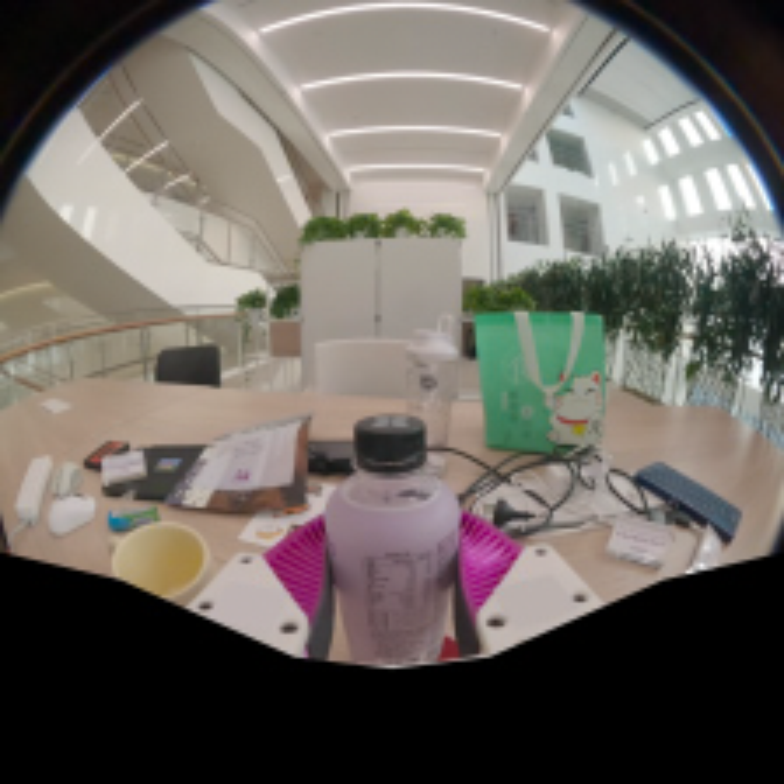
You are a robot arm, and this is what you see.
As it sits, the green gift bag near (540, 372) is 0.247 m tall.
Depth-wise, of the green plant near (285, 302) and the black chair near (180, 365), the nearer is the black chair.
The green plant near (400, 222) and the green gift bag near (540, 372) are 2.746 m apart.
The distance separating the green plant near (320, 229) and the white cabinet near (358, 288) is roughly 0.773 m.
